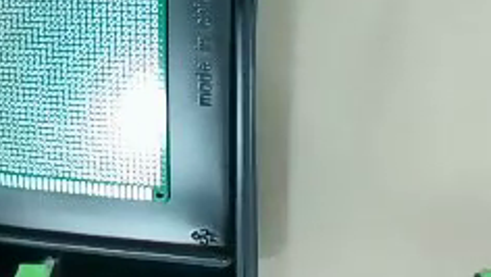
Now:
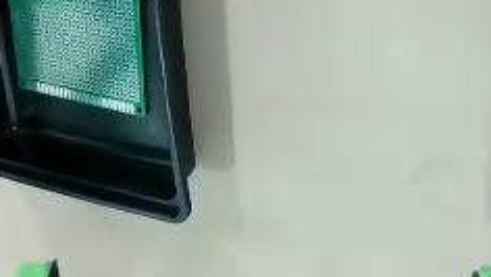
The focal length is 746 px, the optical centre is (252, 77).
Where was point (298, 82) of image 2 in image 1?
[383, 135]
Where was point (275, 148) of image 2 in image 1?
[347, 214]
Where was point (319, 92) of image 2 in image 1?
[409, 144]
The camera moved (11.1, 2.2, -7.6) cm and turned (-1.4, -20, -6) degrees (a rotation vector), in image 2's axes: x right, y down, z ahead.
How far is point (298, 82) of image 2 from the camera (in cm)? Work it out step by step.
Same point in image 1: (383, 135)
Lens distortion: small
Without the rotation = (383, 135) rotated by (1.4, 20, 6) degrees = (674, 153)
Parallax in x = 674 - 298 = 376 px
Pixels from centre = 674 - 252 = 422 px
Depth = (focal length * move right - pixels from centre * move ahead) / parallax = (746 * 11.1 - 422 * (-7.6)) / 376 = (8280.6 - (-3207.2)) / 376 = 11487.8 / 376 = 30.6 cm
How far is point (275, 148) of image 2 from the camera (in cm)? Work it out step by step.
Same point in image 1: (347, 214)
Lens distortion: small
Without the rotation = (347, 214) rotated by (1.4, 20, 6) degrees = (618, 234)
Parallax in x = 618 - 275 = 343 px
Pixels from centre = 618 - 252 = 366 px
Depth = (focal length * move right - pixels from centre * move ahead) / parallax = (746 * 11.1 - 366 * (-7.6)) / 343 = (8280.6 - (-2781.6)) / 343 = 11062.2 / 343 = 32.3 cm
